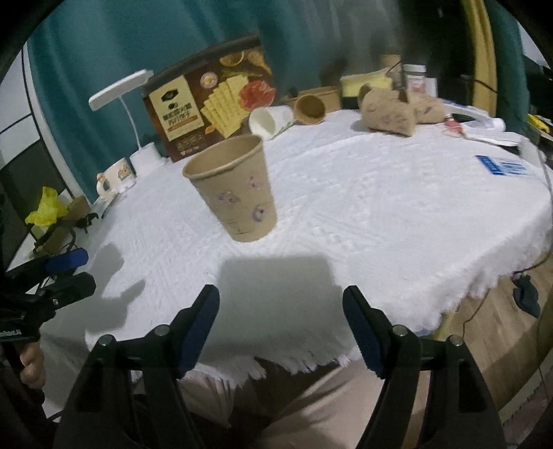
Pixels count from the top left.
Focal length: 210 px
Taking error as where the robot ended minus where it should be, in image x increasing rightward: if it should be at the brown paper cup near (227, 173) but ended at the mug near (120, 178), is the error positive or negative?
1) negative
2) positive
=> 1) negative
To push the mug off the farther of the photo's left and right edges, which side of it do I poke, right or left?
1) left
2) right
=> 1) left
